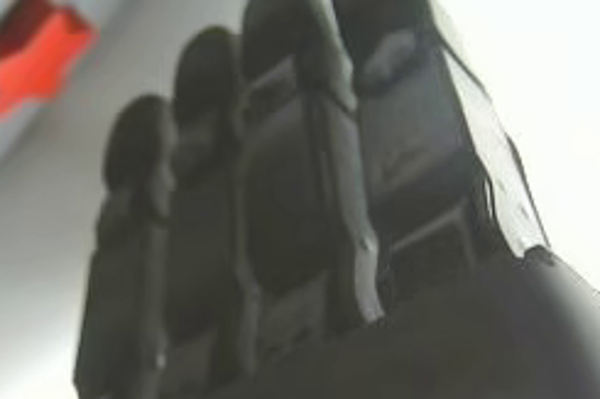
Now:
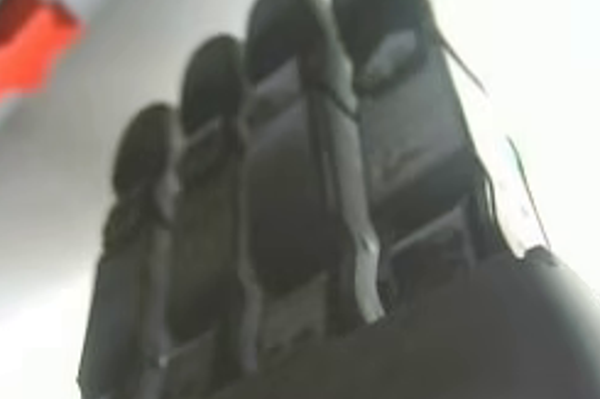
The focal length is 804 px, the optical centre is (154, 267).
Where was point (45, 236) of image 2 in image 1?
[65, 246]
